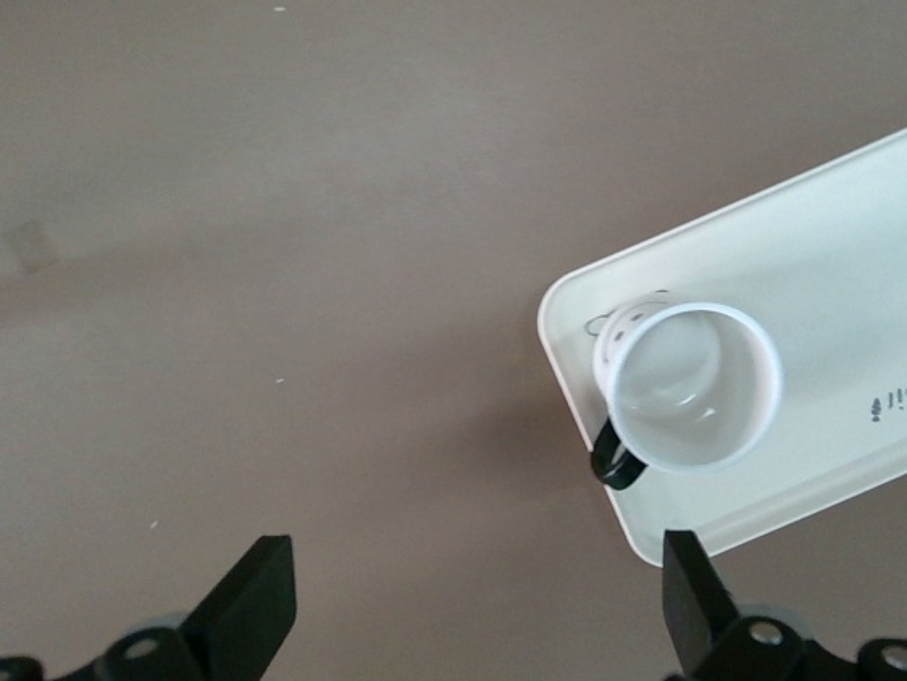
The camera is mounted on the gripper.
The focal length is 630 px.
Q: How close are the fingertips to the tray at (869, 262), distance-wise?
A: Approximately 36.2 cm.
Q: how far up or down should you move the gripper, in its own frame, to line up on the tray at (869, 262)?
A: 7.2 cm up.
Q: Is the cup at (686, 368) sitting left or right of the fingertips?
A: Right.
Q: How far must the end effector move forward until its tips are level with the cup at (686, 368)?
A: Approximately 25.3 cm.
